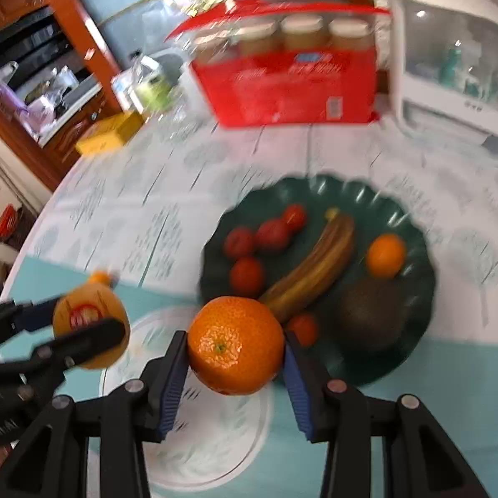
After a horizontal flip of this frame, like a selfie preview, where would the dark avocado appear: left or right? left
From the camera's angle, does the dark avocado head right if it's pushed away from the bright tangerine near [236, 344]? yes
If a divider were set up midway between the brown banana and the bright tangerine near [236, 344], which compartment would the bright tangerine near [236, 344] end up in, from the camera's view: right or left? left
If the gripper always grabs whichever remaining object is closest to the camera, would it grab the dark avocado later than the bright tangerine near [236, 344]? yes
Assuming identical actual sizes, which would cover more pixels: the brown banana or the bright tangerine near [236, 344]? the bright tangerine
